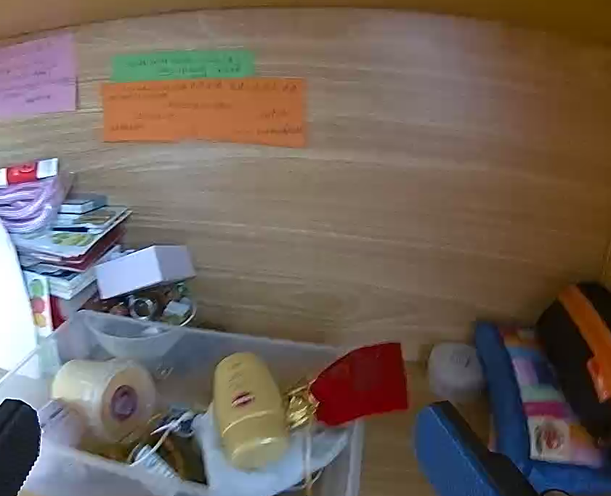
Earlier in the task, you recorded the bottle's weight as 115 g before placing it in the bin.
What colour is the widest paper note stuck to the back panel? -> Orange
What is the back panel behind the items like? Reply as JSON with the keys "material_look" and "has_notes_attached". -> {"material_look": "light wood grain", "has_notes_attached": true}
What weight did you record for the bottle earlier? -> 115 g
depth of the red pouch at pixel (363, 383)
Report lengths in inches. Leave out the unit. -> 11.5
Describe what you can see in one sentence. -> A wood-panelled shelf or cubby with paper notes on its back wall holds a clear plastic bin containing a yellow bottle, a pale roll and a red pouch, with stacked items on the left and cases on the right.
